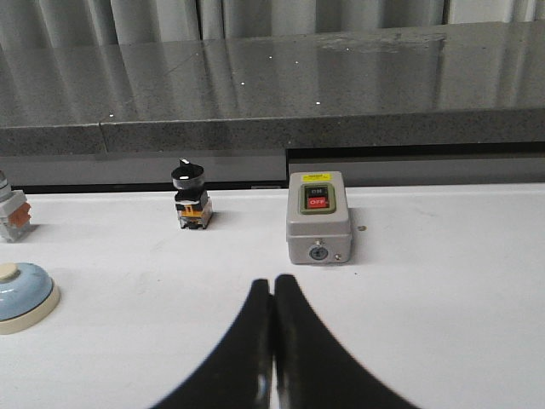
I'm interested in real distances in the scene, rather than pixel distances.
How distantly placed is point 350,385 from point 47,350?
33.3cm

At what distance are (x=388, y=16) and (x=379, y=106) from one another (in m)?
0.694

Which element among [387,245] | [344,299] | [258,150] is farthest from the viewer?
[258,150]

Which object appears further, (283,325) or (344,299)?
(344,299)

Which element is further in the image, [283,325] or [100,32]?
[100,32]

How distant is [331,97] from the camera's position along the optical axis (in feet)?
1.748

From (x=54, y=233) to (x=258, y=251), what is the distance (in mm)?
239

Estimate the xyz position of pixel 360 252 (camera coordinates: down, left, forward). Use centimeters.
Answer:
(5.6, -8.7, 40.4)

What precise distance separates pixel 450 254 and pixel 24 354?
369 mm

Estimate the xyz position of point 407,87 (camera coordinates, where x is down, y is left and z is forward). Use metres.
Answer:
(-0.139, -0.178, 0.546)

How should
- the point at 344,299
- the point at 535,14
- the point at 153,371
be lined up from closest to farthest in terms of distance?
1. the point at 153,371
2. the point at 344,299
3. the point at 535,14

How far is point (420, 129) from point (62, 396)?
0.411 m

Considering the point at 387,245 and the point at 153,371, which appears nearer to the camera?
the point at 153,371

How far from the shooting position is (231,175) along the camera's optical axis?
1.754 feet

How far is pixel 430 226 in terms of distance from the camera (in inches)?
17.05

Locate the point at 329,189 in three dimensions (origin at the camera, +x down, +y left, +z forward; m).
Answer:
(-0.005, -0.058, 0.411)

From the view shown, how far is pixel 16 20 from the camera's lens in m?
1.118

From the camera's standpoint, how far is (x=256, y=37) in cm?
110.3

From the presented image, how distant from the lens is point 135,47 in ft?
3.229

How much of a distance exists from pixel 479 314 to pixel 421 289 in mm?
47

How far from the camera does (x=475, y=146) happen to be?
487mm

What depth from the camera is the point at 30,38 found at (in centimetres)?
115.4

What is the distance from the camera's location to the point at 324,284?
36.9 cm
